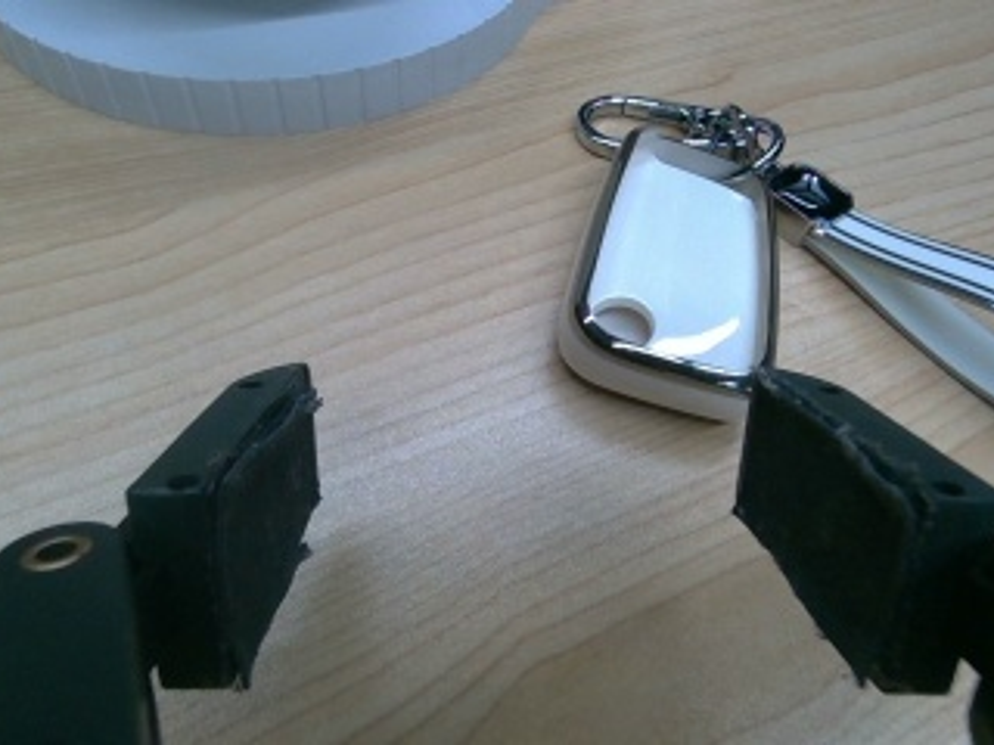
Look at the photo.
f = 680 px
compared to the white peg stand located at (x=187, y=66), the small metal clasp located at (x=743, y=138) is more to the right in this shot.
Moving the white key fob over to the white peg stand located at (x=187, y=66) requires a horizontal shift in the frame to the left.
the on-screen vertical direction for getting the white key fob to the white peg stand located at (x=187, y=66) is up
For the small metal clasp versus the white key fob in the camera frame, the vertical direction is up.
